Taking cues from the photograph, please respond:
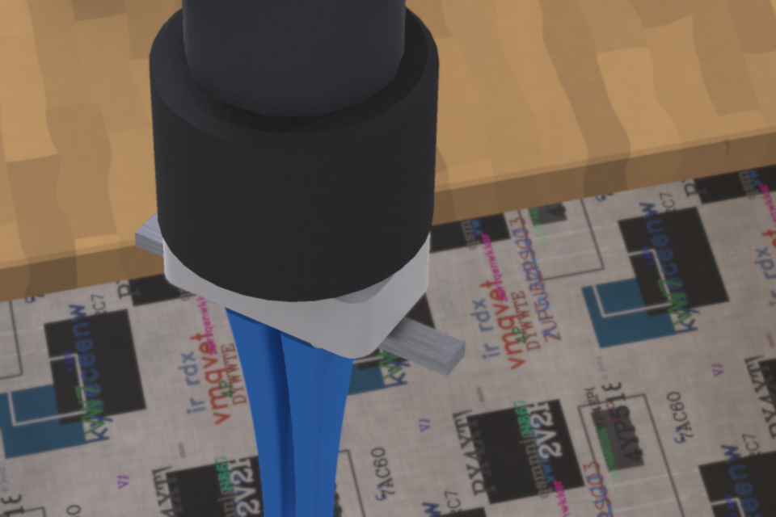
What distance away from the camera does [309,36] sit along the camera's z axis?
0.622 meters

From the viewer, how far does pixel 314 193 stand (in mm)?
642

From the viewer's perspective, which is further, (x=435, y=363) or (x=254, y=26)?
(x=435, y=363)

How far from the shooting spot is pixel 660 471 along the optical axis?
213.4 cm

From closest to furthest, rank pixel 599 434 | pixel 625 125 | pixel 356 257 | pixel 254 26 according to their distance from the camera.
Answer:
pixel 254 26 → pixel 356 257 → pixel 625 125 → pixel 599 434

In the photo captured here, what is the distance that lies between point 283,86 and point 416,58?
42 mm

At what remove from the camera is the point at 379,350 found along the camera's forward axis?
2.202 metres

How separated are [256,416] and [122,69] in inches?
19.56

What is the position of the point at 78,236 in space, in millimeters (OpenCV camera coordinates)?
(-140, -10, 1159)

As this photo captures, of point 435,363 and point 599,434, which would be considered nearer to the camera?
point 435,363

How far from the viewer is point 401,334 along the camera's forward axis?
27.47 inches

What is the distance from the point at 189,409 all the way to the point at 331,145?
1.550 meters

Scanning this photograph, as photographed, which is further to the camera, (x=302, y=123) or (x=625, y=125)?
(x=625, y=125)

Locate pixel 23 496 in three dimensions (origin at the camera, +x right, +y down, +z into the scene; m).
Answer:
(-0.301, 0.197, 2.121)

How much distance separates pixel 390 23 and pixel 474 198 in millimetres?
552

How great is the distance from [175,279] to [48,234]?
46.4cm

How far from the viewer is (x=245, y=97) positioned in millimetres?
637

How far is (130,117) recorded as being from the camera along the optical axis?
1.197 meters

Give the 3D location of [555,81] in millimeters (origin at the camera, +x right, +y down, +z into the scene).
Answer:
(79, -84, 1209)

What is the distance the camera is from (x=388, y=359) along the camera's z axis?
7.208 feet

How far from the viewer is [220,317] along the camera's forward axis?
222.1 centimetres

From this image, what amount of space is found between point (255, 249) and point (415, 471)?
1.490m

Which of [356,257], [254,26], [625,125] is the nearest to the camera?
[254,26]
